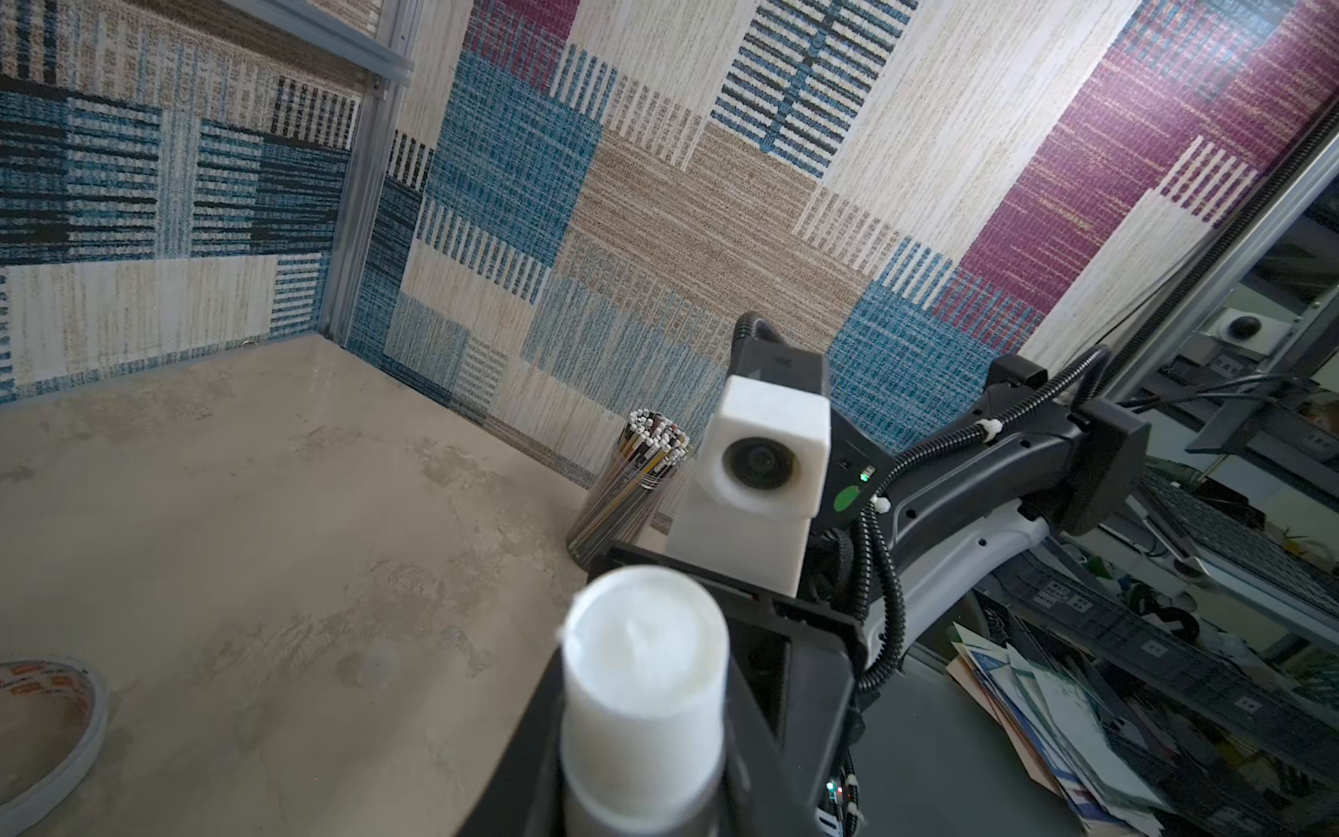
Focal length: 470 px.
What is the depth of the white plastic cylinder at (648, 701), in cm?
6.3
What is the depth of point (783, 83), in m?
0.564
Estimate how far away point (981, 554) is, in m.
0.369
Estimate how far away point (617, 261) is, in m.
0.667
